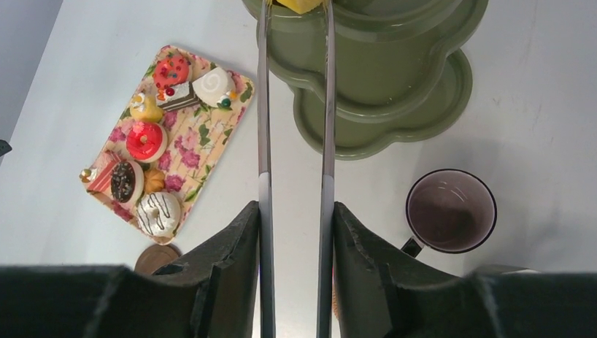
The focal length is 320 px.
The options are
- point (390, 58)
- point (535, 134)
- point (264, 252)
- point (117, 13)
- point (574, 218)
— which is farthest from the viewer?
point (117, 13)

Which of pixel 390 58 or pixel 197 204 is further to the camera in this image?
pixel 197 204

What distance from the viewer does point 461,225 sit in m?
0.386

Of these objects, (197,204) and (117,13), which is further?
(117,13)

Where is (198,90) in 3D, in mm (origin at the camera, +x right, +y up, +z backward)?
(-158, 124, -496)

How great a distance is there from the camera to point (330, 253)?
121 millimetres

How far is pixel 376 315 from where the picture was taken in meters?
0.061

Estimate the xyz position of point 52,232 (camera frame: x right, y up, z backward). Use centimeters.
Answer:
(-44.1, -11.4, -56.1)

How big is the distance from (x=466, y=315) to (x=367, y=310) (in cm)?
3.6

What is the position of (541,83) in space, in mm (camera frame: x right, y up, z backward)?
(318, 112, -406)

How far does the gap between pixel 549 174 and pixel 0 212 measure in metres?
0.914

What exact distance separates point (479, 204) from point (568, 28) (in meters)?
0.282

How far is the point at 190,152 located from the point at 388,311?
19.85 inches

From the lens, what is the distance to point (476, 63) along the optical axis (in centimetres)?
43.2

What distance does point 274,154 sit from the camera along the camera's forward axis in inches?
19.02

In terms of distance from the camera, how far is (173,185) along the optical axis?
0.512 meters

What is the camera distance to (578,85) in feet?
1.295

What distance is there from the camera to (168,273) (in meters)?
0.070

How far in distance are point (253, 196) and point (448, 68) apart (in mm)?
331

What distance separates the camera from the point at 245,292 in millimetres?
93

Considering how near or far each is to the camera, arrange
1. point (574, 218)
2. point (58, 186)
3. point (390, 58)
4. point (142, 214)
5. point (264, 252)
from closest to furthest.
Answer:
point (264, 252) < point (390, 58) < point (574, 218) < point (142, 214) < point (58, 186)

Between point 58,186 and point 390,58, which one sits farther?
point 58,186

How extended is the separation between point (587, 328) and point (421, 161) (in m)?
0.419
